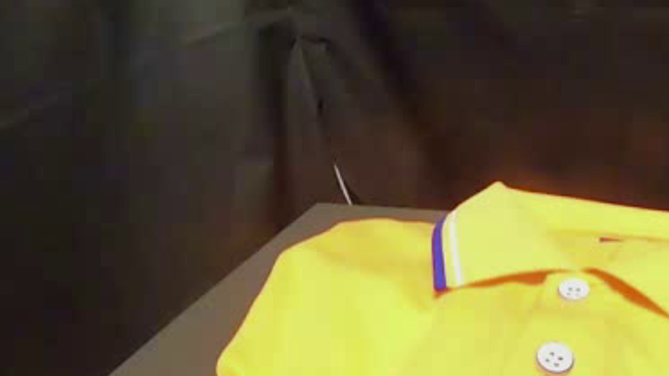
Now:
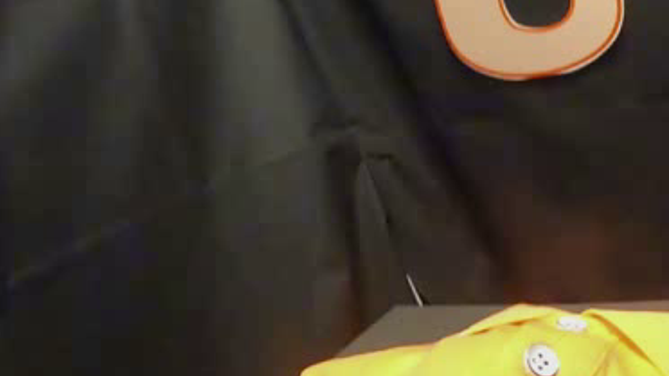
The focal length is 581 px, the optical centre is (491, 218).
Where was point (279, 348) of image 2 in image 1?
[196, 241]
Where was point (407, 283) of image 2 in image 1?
[335, 176]
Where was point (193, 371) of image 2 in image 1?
[100, 269]
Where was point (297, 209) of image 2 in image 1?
[221, 96]
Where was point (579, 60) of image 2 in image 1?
out of view
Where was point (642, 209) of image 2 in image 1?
[587, 119]
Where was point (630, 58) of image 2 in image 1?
out of view
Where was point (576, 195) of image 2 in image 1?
[518, 98]
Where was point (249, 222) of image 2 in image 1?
[169, 108]
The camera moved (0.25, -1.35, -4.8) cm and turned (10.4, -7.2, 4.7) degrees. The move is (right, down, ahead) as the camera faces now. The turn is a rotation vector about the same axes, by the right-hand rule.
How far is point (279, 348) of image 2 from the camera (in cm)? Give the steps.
Same point in image 1: (196, 241)
Lens distortion: too large to triangulate
Depth by eye ≈ 77.9 cm
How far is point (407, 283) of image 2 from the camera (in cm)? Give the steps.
Same point in image 1: (335, 176)
Lens distortion: too large to triangulate
Depth by eye ≈ 101.2 cm
